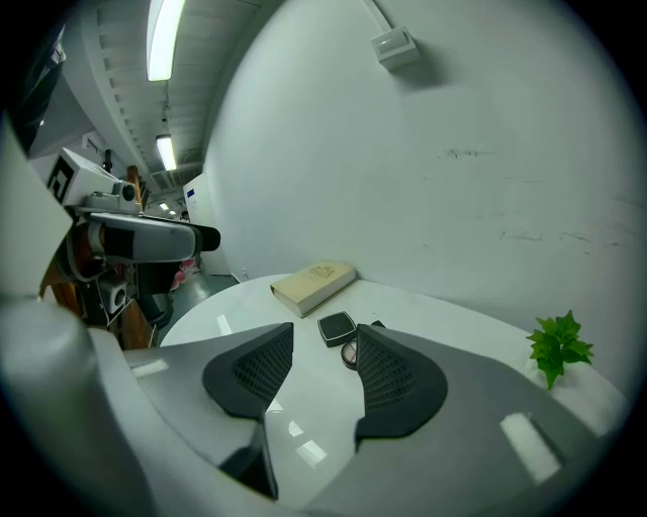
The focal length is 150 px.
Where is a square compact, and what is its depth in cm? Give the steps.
Pixel: (336, 328)
Opposite edges: (321, 335), (354, 323)
Apparent size = √((354 - 321)² + (335 - 323)²) = 35 px
Real size ≈ 6.5 cm
Depth = focal length · real size / apparent size = 150 · 6.5 / 35 = 27.9 cm
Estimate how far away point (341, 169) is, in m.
0.392
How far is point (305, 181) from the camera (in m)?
0.503
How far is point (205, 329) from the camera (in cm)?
32.3
